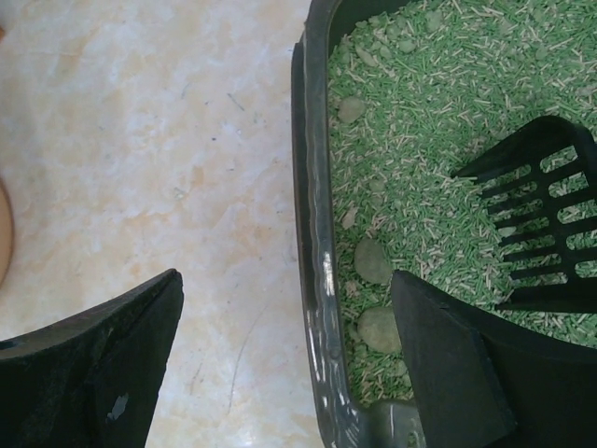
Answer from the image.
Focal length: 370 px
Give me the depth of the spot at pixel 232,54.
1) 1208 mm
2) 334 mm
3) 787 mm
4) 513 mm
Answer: 2
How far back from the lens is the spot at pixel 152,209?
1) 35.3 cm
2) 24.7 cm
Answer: 1
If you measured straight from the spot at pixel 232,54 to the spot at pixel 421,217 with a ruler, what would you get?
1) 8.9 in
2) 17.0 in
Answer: 1
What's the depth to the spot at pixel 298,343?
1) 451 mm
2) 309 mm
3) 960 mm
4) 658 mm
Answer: 2
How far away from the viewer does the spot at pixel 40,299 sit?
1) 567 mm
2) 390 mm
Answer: 2
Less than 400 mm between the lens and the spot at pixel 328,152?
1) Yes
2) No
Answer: 1
